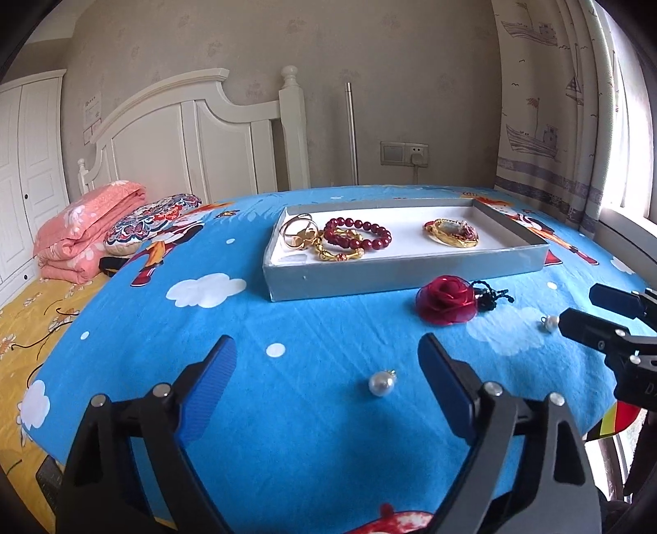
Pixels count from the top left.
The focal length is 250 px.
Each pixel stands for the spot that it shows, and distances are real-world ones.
Distance between point column 220, row 120 and point column 418, row 93 please
Answer:
746 mm
How far are point column 251, row 155 and point column 145, row 321 from each other?
Answer:
827 mm
Please report the distance between the lens and point column 418, row 93.
Answer:
698 mm
For this image, is the camera closer to point column 463, row 127 or not, when compared with point column 510, row 406? True or false?
Answer:
false
More than 300 mm between the camera and point column 375, row 92? True or false?
Answer:
true
Checking: how far is point column 463, row 127 from point column 375, row 92?
Answer:
349 mm
From where this photo was taken, how far away is point column 145, row 321?
Answer:
186 mm
If I'm looking through this camera, how far away is point column 220, row 120?
Answer:
791 mm
